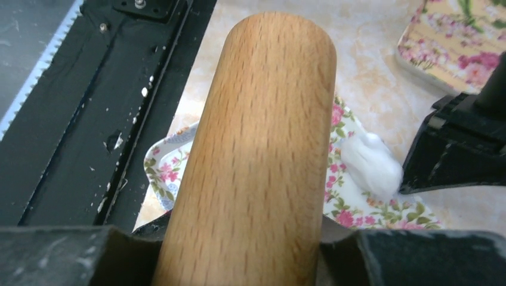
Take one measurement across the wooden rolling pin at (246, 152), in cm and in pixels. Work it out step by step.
True size ≈ 4.9 cm
Edge pixels: (192, 146), (326, 163)
Size in pixels = √((326 - 192)² + (163 - 146)²) = 135 px
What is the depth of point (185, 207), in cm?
8.0
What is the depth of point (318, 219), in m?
0.09
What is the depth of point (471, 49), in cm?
33.5
